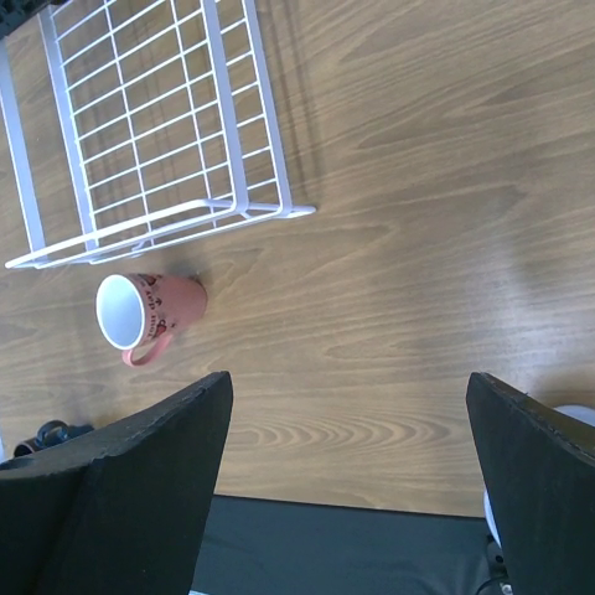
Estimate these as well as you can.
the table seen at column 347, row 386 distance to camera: 435 millimetres
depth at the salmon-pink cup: 424 millimetres
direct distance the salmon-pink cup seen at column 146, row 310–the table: 190 millimetres
